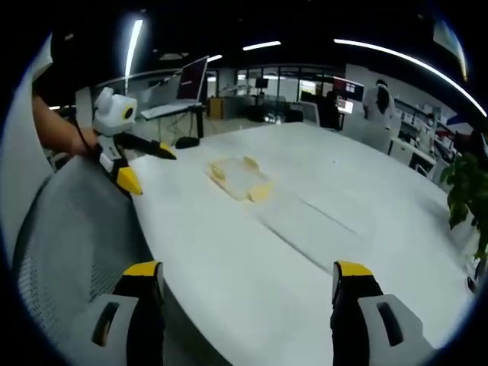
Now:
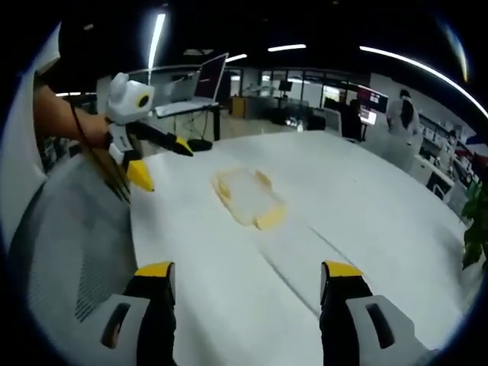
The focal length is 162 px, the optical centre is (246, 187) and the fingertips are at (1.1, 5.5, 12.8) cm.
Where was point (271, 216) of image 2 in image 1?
[262, 191]
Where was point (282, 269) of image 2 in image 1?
[280, 231]
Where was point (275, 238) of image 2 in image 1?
[269, 207]
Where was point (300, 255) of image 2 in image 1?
[294, 219]
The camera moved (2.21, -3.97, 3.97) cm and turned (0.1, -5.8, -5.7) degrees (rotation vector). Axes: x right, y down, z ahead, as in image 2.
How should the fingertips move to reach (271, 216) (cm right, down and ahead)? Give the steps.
In image 1: (262, 191)
Lens distortion: small
Without the rotation = (262, 191) rotated by (-0.1, 5.8, 5.7) degrees = (278, 194)
Shift in y = 194 - 216 = -22 px
Pixels from centre = 194 - 187 = 7 px
Depth = (focal length × move down - pixels from centre × move ahead) / shift = (162 × (-3.97) - 7 × 3.97) / (-22) = (-643.14 - 27.79) / (-22) = -670.93 / (-22) = 30.5 cm
Right of the camera = (x - centre x) × depth / focal length = (271 - 246) × 30.5 / 162 = 4.7 cm
Down from the camera = (y - centre y) × depth / focal length = (216 - 187) × 30.5 / 162 = 5.5 cm
Offset = (right, down, depth) - fingertips = (4.7, 5.5, 30.5) - (1.1, 5.5, 12.8) = (3.6, 0.0, 17.7) cm
Is that point where the fingertips would close? no
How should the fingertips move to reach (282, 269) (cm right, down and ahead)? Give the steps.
In image 1: (280, 231)
Lens distortion: too large to triangulate
Depth by eye ≈ 20.6 cm
Right of the camera ≈ 5.2 cm
Down from the camera ≈ 11.8 cm
Offset = (right, down, depth) - fingertips = (5.2, 11.8, 20.6) - (1.1, 5.5, 12.8) = (4.1, 6.3, 7.8) cm
Is that point where the fingertips would close? no
